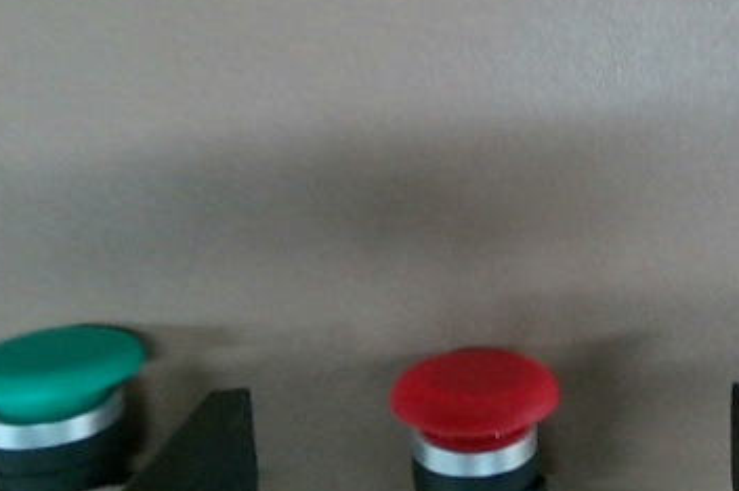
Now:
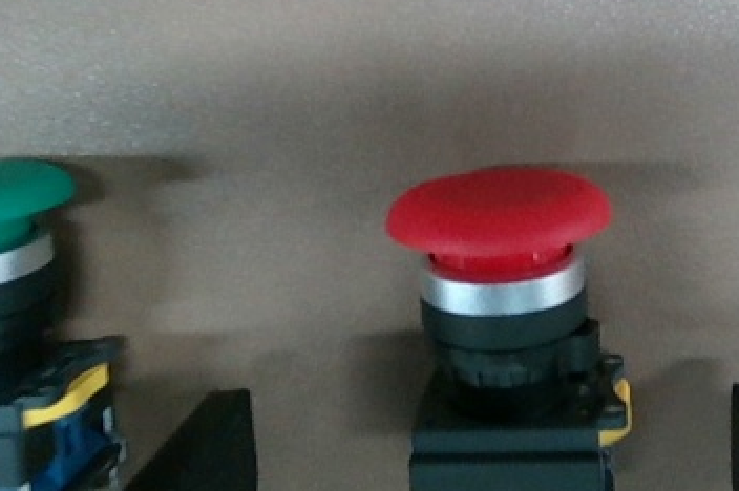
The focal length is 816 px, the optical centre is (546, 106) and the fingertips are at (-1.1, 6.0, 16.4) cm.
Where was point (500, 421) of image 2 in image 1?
out of view
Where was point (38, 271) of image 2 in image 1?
[115, 424]
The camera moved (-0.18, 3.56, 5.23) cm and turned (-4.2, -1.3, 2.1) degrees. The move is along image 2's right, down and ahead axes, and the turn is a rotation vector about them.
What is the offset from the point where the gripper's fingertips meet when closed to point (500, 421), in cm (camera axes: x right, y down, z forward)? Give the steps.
In image 1: out of view, so can't triangulate
Depth ≈ 14.3 cm
Right of the camera = (x - centre x) · depth / focal length = (500 - 546) · 14.3 / 816 = -0.8 cm
Down from the camera = (y - centre y) · depth / focal length = (421 - 106) · 14.3 / 816 = 5.5 cm
Offset = (right, down, depth) - fingertips = (-0.8, 5.5, 14.3) - (-1.1, 6.0, 16.4) = (0.3, -0.5, -2.1) cm
Would the fingertips close on that exact spot? yes
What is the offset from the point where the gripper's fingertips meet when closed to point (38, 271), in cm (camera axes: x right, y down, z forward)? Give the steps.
In image 1: (115, 424)
Lens distortion: small
With the camera's turn undone = (115, 424) rotated by (4.2, 1.3, -2.1) degrees = (159, 368)
Parallax in x = 159 - 38 = 121 px
Pixels from centre = 159 - 546 = -387 px
Depth = (focal length · move right - pixels from centre · move ahead) / parallax = (816 · (-0.18) - (-387) · 5.23) / 121 = (-146.88 - (-2024.01)) / 121 = 1877.13 / 121 = 15.5 cm
Right of the camera ≈ -9.8 cm
Down from the camera ≈ 3.2 cm
Offset = (right, down, depth) - fingertips = (-9.8, 3.2, 15.5) - (-1.1, 6.0, 16.4) = (-8.7, -2.8, -0.9) cm
Would the fingertips close on that exact spot? no
